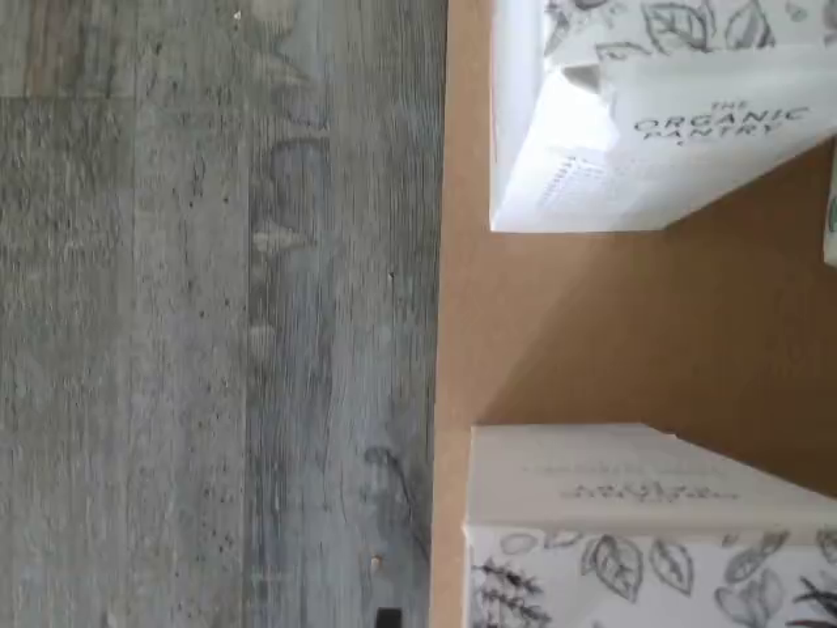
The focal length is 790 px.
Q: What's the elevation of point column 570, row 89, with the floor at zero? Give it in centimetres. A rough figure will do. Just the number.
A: 25
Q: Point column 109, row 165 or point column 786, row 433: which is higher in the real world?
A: point column 786, row 433
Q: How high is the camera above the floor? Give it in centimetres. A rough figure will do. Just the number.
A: 38
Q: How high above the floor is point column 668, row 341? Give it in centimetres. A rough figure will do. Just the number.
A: 8
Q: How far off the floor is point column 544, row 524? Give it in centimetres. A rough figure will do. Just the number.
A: 26
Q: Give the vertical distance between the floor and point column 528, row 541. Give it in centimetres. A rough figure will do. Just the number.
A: 26
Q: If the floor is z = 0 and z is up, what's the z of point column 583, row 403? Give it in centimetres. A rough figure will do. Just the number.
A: 7
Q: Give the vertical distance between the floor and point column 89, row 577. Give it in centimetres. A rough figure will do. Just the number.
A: 0
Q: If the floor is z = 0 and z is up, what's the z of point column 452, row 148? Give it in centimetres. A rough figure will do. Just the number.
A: 7
